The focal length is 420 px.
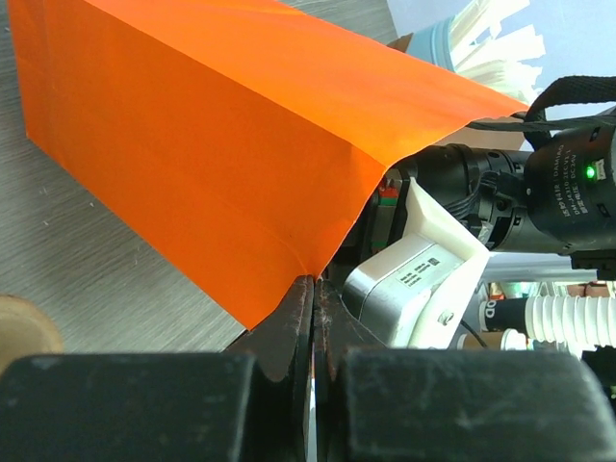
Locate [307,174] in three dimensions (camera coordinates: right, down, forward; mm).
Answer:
(0, -18, 131)

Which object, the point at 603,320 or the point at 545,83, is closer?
the point at 545,83

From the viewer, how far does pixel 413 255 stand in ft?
0.467

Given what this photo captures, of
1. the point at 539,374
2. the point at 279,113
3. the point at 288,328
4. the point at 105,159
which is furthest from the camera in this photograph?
the point at 105,159

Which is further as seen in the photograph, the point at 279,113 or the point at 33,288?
the point at 33,288

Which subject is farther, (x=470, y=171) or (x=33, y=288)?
(x=33, y=288)

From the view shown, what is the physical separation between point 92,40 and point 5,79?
151 mm

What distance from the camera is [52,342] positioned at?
0.229m

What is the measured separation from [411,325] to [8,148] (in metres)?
0.298

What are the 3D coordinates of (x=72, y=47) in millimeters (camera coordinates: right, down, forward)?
(-115, -89, 204)

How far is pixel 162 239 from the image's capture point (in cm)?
20.1

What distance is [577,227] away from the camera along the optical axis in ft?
0.545

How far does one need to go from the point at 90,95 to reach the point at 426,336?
19.2 centimetres

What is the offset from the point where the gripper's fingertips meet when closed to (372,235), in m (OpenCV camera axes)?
(0.027, -0.017, 0.029)

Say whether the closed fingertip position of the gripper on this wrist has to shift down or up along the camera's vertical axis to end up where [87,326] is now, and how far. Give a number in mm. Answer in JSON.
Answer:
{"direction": "down", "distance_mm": 53}

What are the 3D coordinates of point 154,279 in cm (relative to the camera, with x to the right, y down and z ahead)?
(-13.0, 4.1, 35.5)

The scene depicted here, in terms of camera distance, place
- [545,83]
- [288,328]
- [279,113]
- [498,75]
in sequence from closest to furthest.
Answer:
[288,328] → [279,113] → [498,75] → [545,83]

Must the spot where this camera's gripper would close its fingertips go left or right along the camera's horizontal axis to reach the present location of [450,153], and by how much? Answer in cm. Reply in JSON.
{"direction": "right", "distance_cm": 7.0}

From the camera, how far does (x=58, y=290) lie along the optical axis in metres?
0.301

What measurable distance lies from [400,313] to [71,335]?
0.274m

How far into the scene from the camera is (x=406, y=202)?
0.557 feet

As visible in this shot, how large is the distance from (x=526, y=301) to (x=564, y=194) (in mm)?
711

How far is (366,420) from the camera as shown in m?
0.031

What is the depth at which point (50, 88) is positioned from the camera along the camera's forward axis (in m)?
0.237

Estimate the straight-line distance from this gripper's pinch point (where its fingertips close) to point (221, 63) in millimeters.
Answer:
85

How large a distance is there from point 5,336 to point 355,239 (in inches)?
7.91

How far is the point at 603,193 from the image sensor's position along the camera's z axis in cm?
14.4
